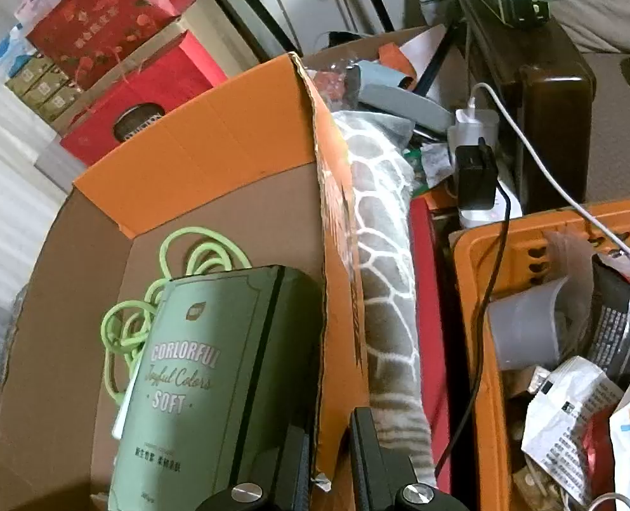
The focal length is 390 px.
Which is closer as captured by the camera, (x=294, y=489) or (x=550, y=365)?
(x=294, y=489)

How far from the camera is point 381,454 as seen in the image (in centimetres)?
8.8

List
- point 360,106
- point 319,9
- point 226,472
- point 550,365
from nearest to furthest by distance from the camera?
1. point 226,472
2. point 550,365
3. point 360,106
4. point 319,9

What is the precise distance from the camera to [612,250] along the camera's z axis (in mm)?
238

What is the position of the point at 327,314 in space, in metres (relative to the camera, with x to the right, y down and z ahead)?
(0.004, 0.019, 0.123)

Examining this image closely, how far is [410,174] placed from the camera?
32.1cm

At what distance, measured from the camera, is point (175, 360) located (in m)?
0.155

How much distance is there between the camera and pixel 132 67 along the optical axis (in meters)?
0.631

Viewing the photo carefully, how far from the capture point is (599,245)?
0.248m

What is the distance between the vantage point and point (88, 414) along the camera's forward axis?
26.5cm

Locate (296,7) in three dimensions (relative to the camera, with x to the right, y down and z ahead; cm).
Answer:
(-5.5, -67.9, 90.6)

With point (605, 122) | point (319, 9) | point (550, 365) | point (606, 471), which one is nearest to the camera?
point (606, 471)

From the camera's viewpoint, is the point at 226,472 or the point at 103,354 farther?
the point at 103,354

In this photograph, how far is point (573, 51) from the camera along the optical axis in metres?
0.296

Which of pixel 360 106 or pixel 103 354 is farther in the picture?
pixel 360 106

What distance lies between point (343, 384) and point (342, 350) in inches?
0.46

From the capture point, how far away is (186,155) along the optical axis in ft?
0.986

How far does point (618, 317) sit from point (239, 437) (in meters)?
0.230

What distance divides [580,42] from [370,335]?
0.666 m

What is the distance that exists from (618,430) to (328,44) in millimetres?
1001

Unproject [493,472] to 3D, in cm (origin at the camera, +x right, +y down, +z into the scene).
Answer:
(11.0, 12.9, 19.4)

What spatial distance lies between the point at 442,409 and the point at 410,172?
195 mm

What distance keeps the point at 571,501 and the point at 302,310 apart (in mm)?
211
